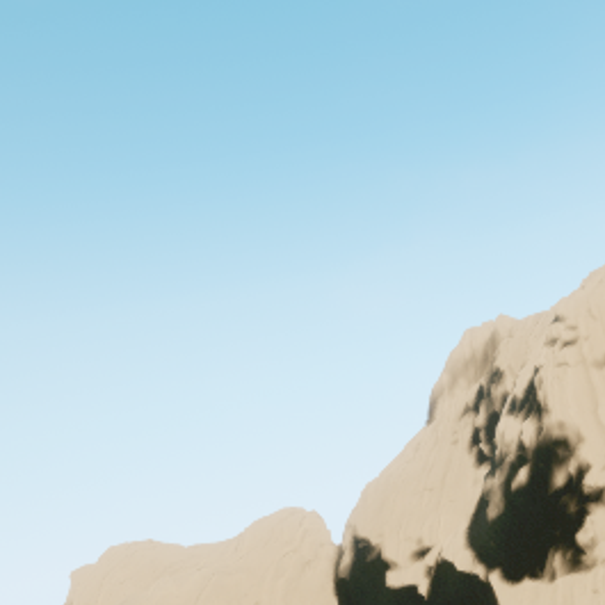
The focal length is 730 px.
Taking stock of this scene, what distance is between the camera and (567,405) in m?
46.8

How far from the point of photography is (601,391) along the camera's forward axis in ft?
154

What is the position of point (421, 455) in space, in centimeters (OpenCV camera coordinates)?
(1162, 1383, 7070)

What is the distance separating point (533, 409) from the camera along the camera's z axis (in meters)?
50.6

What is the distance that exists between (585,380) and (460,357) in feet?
86.9

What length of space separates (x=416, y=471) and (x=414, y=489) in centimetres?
186

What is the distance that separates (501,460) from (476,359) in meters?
20.3

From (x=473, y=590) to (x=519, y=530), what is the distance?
747 centimetres

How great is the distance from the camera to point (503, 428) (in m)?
53.1

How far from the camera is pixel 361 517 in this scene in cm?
7013

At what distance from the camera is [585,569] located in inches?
1848

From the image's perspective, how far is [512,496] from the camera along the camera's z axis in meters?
51.3

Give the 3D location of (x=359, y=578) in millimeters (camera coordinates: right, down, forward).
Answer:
(5952, 23580, 70114)

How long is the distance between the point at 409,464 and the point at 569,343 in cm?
2622

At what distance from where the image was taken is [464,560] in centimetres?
5540

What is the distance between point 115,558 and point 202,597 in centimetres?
1685

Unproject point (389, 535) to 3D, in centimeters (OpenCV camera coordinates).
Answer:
(805, 1905, 6588)

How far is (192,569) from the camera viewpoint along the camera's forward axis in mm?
75557
